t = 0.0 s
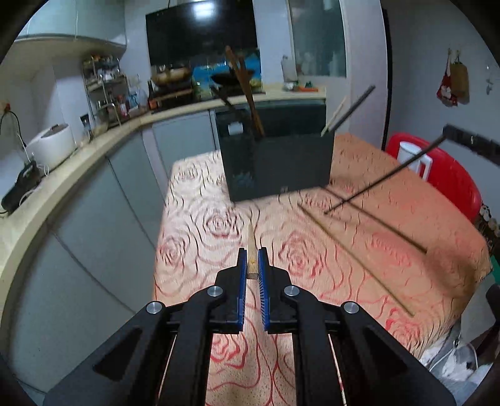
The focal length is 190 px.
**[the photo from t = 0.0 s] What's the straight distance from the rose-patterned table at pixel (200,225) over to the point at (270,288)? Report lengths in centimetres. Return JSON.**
{"answer_cm": 26.4}

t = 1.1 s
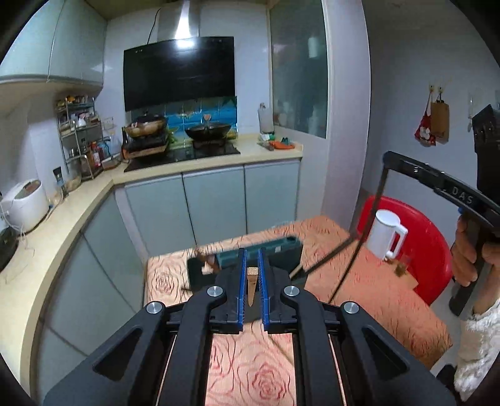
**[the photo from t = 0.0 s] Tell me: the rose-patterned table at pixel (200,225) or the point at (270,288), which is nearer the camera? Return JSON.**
{"answer": "point at (270,288)"}

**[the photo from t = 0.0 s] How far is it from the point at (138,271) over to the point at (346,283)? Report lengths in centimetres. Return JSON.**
{"answer_cm": 84.4}

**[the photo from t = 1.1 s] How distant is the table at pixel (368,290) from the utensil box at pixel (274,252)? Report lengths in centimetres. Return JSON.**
{"answer_cm": 31.0}

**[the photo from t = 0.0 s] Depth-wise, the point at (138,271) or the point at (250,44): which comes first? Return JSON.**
{"answer": "point at (138,271)"}

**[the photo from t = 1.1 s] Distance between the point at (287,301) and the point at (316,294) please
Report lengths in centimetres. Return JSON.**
{"answer_cm": 41.4}

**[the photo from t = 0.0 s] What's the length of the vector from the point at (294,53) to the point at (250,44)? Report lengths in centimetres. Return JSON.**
{"answer_cm": 41.7}

